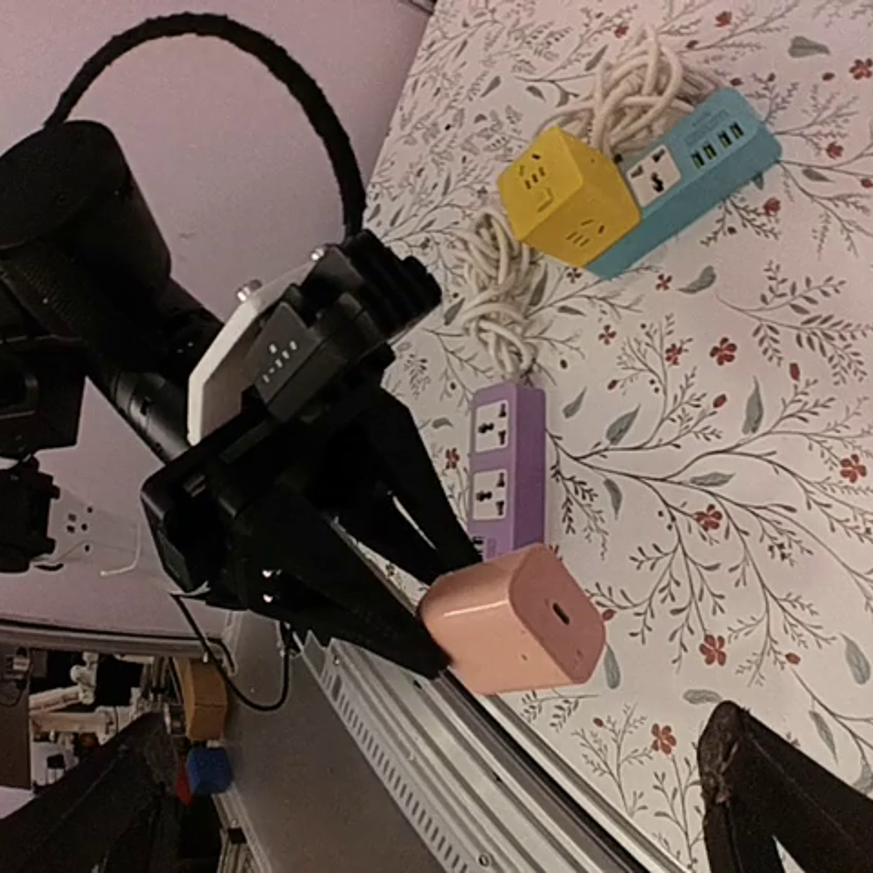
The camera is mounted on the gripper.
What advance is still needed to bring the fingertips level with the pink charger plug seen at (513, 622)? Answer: About 6.3 centimetres.
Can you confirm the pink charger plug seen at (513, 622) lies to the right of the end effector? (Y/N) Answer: Y.
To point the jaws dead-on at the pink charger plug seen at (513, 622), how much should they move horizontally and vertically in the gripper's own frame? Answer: Right 2.2 centimetres, down 2.8 centimetres.
